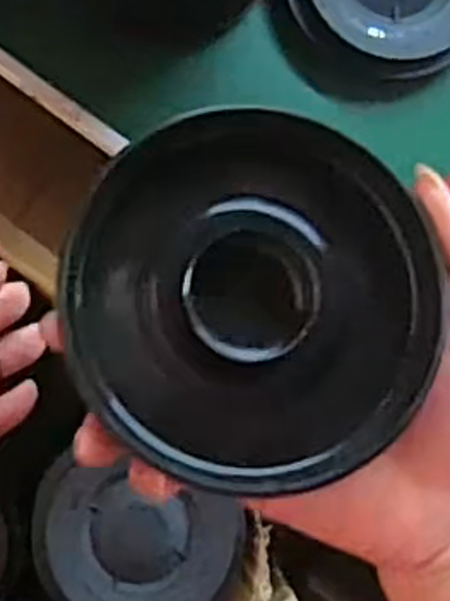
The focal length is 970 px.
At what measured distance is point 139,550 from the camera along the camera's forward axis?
0.592 metres

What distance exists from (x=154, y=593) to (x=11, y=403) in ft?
0.768

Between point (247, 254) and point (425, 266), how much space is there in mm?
59

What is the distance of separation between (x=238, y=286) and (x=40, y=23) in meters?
0.249

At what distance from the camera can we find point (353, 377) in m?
0.344

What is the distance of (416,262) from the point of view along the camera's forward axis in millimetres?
332

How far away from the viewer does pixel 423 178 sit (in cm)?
32.5

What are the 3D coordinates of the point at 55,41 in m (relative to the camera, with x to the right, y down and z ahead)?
(-0.092, -0.140, 0.513)

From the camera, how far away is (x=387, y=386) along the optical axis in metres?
0.339

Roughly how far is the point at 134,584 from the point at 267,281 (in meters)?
0.312

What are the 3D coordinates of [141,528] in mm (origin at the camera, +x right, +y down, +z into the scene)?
(-50, 133, 595)

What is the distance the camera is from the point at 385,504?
0.349 meters

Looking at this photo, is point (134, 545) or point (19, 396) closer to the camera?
point (19, 396)

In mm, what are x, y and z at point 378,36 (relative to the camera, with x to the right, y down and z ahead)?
(85, -144, 530)

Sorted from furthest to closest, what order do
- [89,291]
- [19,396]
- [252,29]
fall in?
[252,29] → [19,396] → [89,291]

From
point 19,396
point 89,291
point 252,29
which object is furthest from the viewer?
point 252,29

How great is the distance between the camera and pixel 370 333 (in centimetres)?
34.2

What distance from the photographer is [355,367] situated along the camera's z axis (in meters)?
0.344

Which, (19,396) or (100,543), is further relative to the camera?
(100,543)

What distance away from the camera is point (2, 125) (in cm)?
57.2

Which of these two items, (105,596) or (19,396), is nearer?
(19,396)

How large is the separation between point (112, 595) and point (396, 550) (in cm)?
27.3

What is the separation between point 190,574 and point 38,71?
303 millimetres
